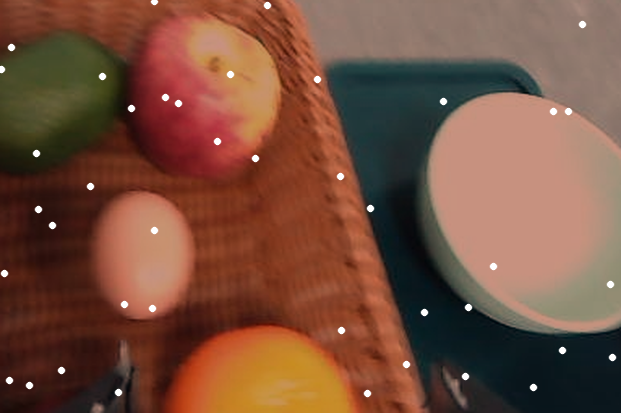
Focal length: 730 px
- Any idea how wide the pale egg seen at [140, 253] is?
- 4.5 cm
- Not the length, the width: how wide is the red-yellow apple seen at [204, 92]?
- 7.2 cm
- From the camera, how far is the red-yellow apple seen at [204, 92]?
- 33.0 cm
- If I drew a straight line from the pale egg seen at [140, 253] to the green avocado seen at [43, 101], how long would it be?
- 7.8 cm
